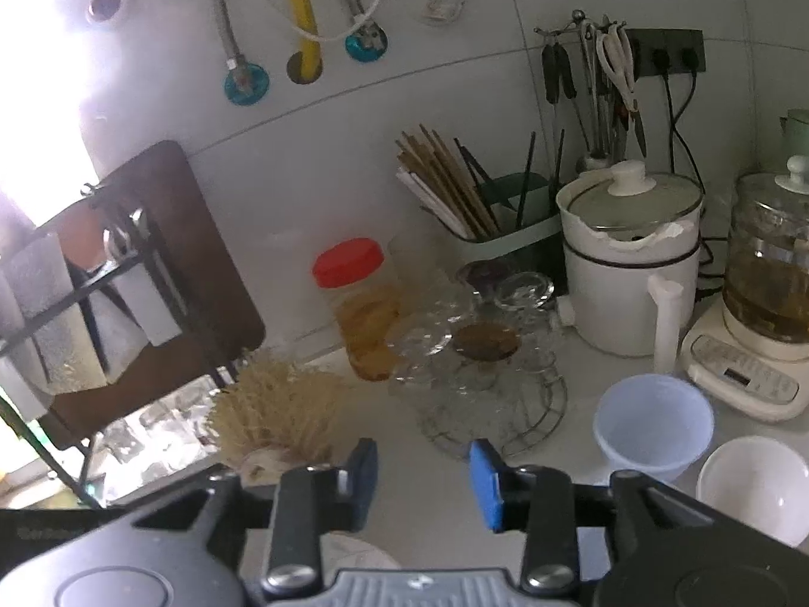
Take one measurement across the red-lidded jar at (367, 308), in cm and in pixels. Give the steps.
Real size ≈ 9.0 cm
Opposite edges: (336, 322), (401, 294)
Apparent size = sqrt((401 - 336)^2 + (322 - 294)^2) = 71 px
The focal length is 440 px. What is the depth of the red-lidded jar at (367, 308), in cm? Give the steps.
Distance from the camera = focal length * real size / apparent size = 440 * 9.0 / 71 = 55.8 cm
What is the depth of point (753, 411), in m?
0.349
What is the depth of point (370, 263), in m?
0.529
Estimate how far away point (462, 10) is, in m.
0.465
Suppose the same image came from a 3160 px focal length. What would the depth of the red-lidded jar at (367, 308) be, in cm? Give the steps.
Distance from the camera = focal length * real size / apparent size = 3160 * 9.0 / 71 = 400.6 cm
